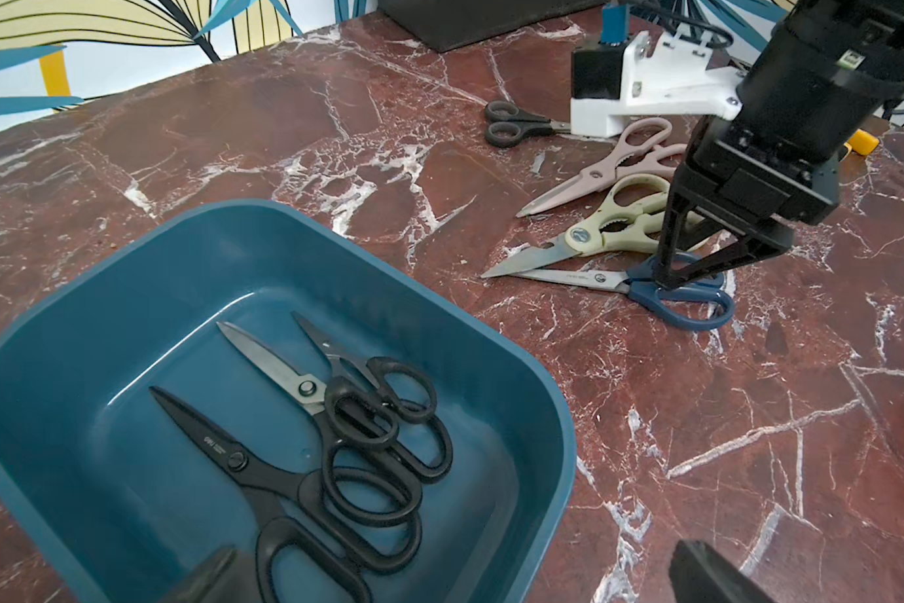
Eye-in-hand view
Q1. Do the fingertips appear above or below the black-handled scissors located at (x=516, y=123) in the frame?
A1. In the frame, the fingertips are below the black-handled scissors located at (x=516, y=123).

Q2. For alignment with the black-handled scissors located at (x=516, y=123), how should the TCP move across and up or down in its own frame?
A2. Go 2.1 in right and 1.8 in up.

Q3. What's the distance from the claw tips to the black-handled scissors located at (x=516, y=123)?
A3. Close to 15.9 in.

